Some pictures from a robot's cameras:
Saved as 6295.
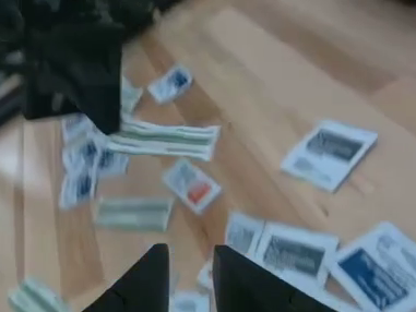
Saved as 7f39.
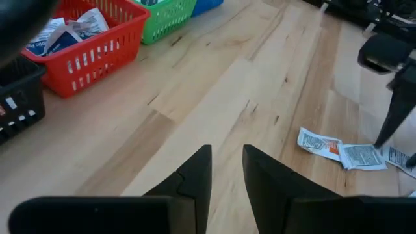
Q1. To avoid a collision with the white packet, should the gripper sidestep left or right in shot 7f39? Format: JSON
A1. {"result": "left"}

